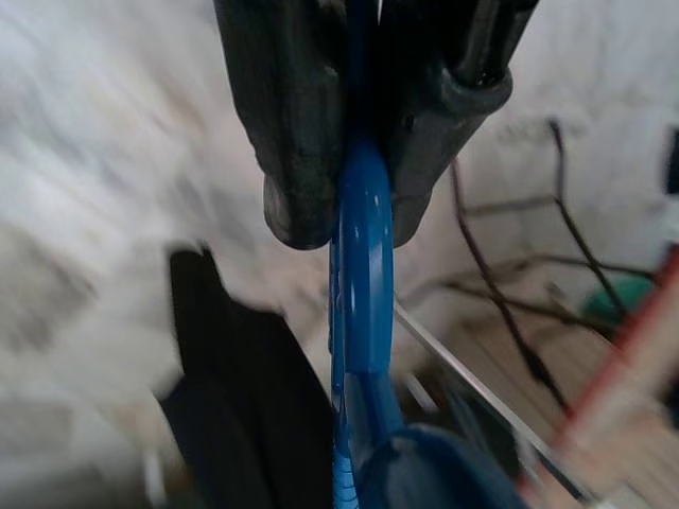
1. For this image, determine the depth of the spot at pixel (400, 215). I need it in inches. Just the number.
3.2
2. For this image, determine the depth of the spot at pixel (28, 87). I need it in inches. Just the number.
27.5
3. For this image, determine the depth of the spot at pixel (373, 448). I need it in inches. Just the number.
2.7
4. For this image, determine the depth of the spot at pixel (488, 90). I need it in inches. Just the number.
2.3
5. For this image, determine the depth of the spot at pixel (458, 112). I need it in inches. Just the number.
2.3
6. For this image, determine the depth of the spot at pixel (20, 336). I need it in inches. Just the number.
36.6
